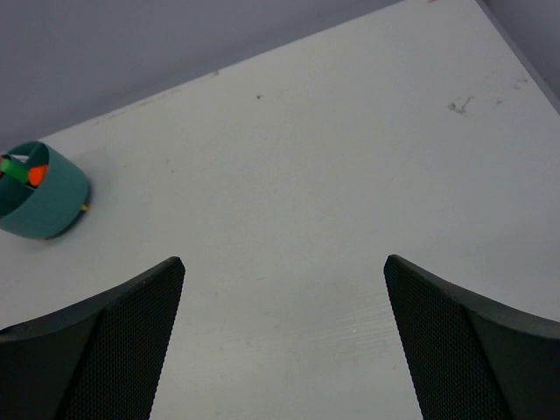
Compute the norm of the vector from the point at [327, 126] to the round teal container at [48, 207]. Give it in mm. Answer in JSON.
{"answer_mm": 442}
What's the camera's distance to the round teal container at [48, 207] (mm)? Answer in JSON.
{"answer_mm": 521}
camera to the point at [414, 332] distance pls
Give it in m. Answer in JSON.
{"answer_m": 0.115}
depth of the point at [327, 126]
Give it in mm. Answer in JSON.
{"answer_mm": 508}
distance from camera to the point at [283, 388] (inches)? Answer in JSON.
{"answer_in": 14.4}
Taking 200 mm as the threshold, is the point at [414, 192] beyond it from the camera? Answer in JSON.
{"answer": true}
